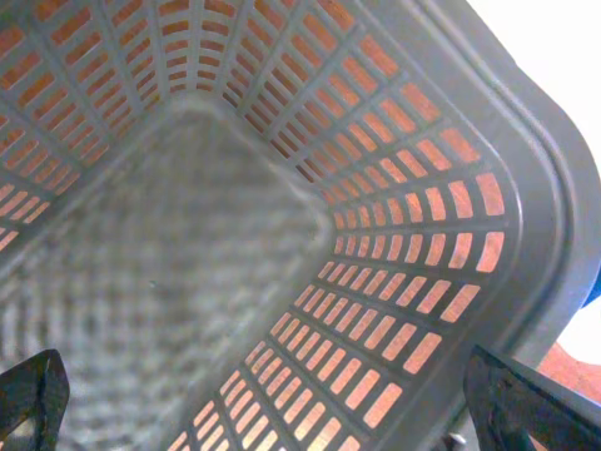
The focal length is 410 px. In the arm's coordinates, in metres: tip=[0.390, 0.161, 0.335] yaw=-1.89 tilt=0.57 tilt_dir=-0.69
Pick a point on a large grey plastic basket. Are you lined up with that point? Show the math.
Large grey plastic basket: pixel (33, 94)
Spot straight below the gripper: (196, 282)
Gap right in the image ≈ -0.104 m
Gap up in the image ≈ 0.119 m
Image right, in the arm's axes = (cos(yaw), sin(yaw)) = (cos(-1.89), sin(-1.89)) = (-0.314, -0.949)
Image up, in the arm's axes = (-sin(yaw), cos(yaw)) = (0.949, -0.314)
Move = gap right × image right + gap up × image up = -0.104 × (-0.314, -0.949) + 0.119 × (0.949, -0.314) = (0.146, 0.061) m
Goal = tip + move = (0.390, 0.161) + (0.146, 0.061) = (0.536, 0.222) m
Distance to move = √(0.146² + 0.061²) = 0.158 m
Lined up (within 0.02 m)? 0.158 ≥ 0.02, so no
